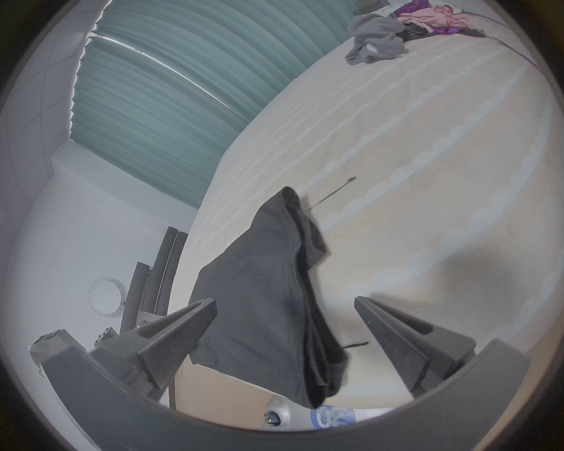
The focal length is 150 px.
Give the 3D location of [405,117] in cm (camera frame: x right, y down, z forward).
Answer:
(15.1, -13.1, 12.8)

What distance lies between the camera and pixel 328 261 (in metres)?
0.14

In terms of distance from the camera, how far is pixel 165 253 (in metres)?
1.73

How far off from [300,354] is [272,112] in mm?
876

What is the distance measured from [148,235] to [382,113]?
2744 millimetres

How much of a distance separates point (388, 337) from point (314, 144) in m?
0.27

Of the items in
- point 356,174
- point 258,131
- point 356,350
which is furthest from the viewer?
point 258,131

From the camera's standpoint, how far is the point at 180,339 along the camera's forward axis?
51mm

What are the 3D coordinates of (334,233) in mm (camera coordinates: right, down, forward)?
(53, 8, 149)

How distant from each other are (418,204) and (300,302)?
12.9 centimetres

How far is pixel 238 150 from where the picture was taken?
0.78 m

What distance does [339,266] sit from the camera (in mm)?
130

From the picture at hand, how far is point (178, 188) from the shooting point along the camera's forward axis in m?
1.97

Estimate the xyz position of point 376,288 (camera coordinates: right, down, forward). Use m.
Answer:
(0.072, 0.048, 0.100)

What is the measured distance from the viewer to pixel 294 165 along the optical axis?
25.7 centimetres

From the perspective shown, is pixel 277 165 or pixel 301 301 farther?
pixel 277 165

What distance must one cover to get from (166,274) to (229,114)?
79.26 inches

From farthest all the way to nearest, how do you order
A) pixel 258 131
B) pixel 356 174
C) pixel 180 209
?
pixel 180 209 → pixel 258 131 → pixel 356 174

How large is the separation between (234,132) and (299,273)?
174.4cm

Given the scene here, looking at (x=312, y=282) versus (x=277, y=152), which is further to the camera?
(x=277, y=152)

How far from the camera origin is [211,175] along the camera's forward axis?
185.8cm

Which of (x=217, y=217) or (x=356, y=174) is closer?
(x=356, y=174)

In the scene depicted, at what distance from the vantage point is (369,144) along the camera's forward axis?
15.6 centimetres
